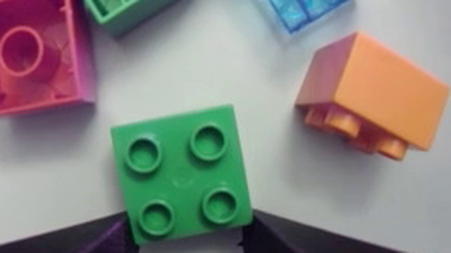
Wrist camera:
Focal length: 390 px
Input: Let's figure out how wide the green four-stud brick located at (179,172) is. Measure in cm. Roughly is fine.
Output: 3
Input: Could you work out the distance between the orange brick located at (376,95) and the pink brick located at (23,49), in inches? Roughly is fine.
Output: 4
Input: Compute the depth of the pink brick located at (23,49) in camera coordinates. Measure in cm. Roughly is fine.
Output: 10
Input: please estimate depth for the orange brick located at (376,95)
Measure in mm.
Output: 87
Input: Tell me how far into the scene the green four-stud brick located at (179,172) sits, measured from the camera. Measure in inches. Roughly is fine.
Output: 4
